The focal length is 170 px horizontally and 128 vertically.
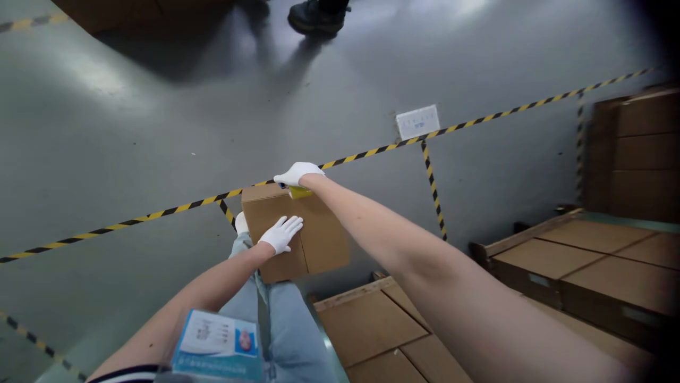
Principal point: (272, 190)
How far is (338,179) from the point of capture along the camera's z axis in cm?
110.4

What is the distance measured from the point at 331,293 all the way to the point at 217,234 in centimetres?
104.1

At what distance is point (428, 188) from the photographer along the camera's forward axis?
1291mm

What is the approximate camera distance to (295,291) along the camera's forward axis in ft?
2.055

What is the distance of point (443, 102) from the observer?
108.5 centimetres

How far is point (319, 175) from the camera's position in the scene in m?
0.350

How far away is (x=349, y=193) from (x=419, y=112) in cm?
131.3

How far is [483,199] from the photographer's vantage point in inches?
61.03

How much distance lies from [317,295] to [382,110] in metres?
1.742

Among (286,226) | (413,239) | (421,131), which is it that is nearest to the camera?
(413,239)

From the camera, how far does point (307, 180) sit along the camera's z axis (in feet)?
1.141

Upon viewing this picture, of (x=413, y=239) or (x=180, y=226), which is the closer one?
(x=413, y=239)

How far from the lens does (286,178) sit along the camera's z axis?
40.7 cm

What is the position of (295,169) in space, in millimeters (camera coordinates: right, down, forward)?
(56, -69, 411)

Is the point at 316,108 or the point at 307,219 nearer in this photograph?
the point at 307,219

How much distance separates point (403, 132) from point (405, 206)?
68.6cm

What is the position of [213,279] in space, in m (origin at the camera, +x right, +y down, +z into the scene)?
(-0.110, 0.221, 0.315)

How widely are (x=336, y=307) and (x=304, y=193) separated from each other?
1464 mm

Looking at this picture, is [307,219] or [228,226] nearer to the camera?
[307,219]

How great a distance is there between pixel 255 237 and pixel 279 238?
0.336ft

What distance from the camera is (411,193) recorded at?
1.243m

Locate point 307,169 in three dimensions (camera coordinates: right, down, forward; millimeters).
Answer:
(86, -69, 408)

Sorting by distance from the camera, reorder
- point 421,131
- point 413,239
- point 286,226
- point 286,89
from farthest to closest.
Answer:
point 421,131, point 286,89, point 286,226, point 413,239
